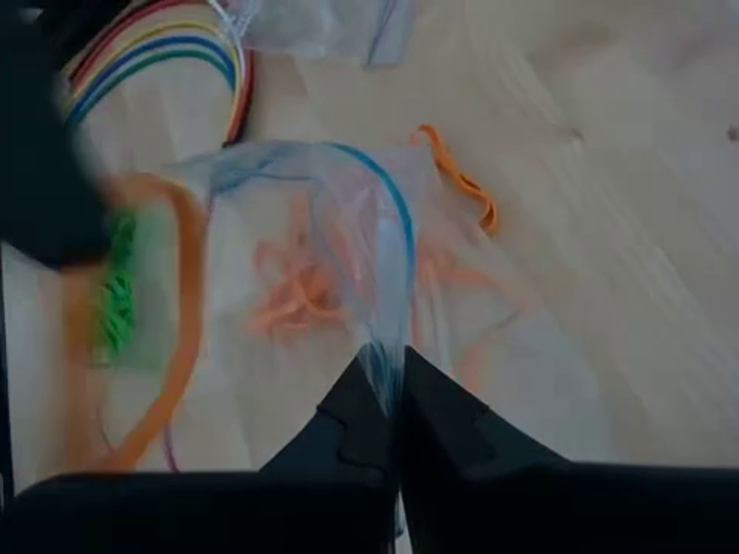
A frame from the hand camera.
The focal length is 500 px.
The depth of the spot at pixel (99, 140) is 46.0 centimeters.
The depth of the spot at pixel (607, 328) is 24.3 centimeters.
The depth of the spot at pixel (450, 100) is 30.9 centimeters.
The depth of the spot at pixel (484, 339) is 26.6 centimeters.
